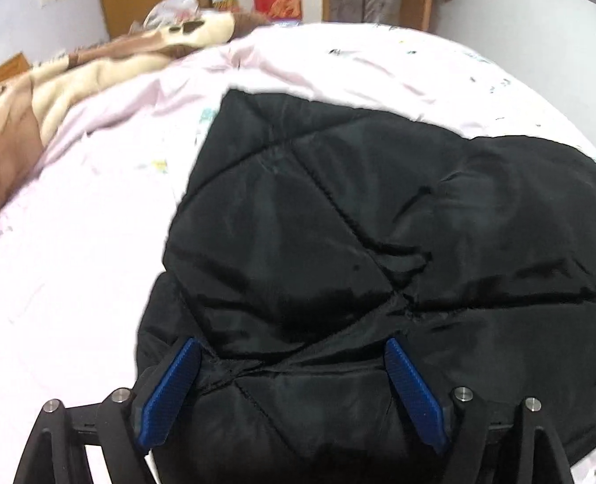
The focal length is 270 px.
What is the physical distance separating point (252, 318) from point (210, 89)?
1.284 feet

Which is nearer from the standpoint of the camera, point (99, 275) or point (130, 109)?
point (99, 275)

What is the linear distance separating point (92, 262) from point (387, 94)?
1.447 ft

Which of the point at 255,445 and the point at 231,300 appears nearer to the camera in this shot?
the point at 255,445

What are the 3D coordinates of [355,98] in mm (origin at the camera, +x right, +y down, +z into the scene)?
(82, -208, 348)

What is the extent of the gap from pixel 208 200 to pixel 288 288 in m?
0.060

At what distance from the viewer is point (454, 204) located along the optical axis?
0.441 ft

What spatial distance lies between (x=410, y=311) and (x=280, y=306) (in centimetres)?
6.4

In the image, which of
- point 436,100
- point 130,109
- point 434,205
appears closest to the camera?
point 434,205

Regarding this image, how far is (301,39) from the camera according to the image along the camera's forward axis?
2.020ft

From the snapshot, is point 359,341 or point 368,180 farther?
point 368,180

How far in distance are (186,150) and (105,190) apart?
118 mm

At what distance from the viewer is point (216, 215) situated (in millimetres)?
129

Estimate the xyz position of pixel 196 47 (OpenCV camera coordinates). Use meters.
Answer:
(-0.293, -0.583, 0.611)

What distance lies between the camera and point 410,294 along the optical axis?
126 mm

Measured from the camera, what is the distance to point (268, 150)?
0.143 metres

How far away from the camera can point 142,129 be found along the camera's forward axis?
1.138 feet

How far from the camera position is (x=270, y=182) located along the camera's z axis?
0.137 meters

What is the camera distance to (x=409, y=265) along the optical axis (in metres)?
0.127

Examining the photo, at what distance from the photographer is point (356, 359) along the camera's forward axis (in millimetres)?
108

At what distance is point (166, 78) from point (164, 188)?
330 millimetres

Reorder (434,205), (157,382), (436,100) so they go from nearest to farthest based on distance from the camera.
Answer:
(157,382), (434,205), (436,100)

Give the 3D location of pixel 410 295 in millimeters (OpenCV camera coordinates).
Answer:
(56, 26, 125)
